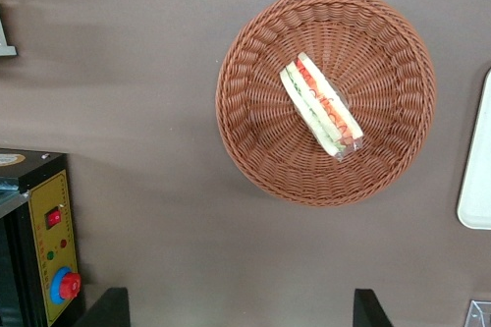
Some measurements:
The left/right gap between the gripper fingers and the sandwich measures 7 cm right.
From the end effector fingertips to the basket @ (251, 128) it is 42 cm.
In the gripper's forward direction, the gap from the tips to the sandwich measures 33 cm.
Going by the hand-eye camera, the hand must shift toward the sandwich up.
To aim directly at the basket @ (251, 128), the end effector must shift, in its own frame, up.
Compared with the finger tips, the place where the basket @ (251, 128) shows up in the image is higher.
